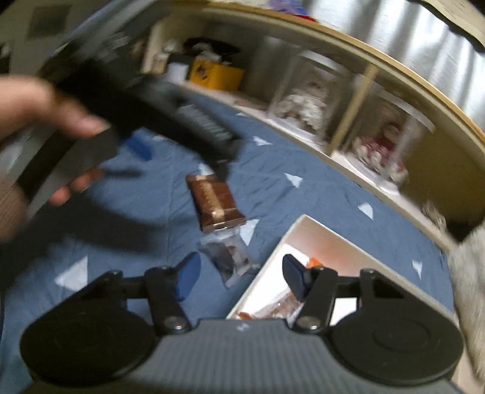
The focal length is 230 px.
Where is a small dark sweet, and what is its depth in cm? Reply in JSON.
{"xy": [214, 203], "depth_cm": 27.0}
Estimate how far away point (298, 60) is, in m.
0.458
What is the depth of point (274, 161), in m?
0.400
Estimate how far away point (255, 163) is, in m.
0.376
